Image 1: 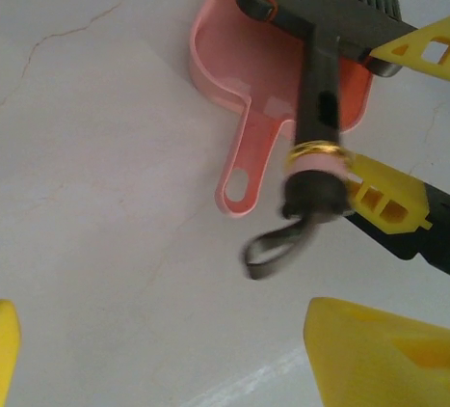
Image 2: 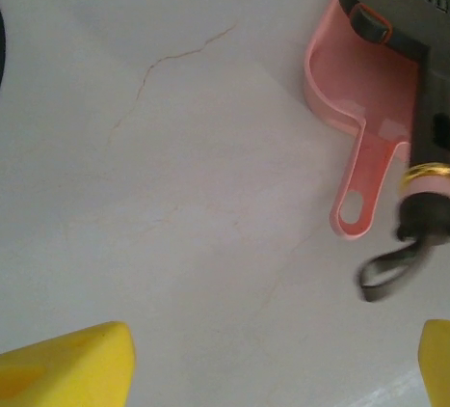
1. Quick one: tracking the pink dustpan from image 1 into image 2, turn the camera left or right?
Right
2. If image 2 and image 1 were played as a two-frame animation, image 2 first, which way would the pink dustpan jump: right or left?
Left
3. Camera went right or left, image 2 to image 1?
Right
